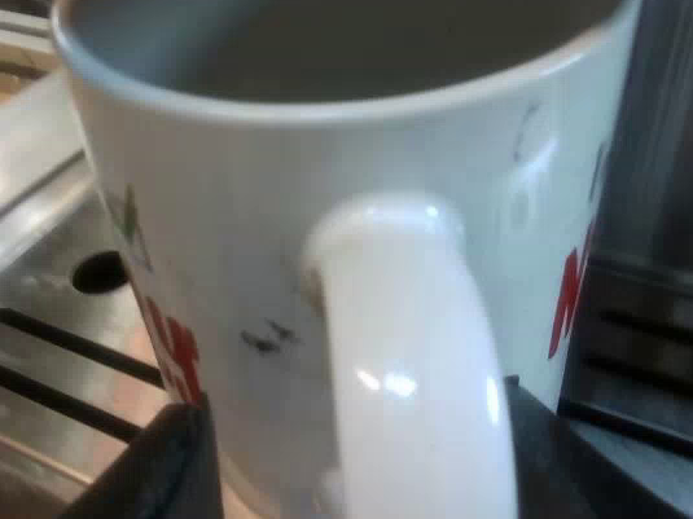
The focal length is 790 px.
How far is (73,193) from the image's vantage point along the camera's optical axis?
9.86 inches

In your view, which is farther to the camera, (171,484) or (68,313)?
(68,313)

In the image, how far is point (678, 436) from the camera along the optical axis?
0.540 ft

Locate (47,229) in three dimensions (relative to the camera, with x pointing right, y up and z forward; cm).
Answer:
(-8.9, 0.9, 23.4)

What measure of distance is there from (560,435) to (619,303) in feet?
0.358

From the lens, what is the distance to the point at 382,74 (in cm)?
18.9

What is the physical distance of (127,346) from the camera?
0.637 ft

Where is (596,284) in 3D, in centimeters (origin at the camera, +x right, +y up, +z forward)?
(6.3, -0.6, 20.3)

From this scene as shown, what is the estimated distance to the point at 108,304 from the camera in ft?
0.677

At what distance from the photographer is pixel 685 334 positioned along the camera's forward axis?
18.8cm

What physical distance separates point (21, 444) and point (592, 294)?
0.139 meters

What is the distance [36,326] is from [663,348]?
0.153 m

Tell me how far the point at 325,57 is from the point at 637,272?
0.314ft

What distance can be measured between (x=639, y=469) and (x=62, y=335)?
0.138m

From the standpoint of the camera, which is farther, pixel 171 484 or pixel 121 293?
pixel 121 293

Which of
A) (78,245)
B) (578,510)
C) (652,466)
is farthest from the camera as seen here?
(78,245)

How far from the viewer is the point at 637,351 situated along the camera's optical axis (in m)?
0.184

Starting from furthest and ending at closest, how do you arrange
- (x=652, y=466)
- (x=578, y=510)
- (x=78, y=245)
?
(x=78, y=245)
(x=652, y=466)
(x=578, y=510)

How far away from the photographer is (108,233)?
230 millimetres

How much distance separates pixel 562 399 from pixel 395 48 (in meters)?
0.088

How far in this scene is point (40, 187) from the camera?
0.846ft

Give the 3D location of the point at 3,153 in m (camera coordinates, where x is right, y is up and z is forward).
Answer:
(-0.121, 0.037, 0.281)

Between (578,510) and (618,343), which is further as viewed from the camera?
(618,343)
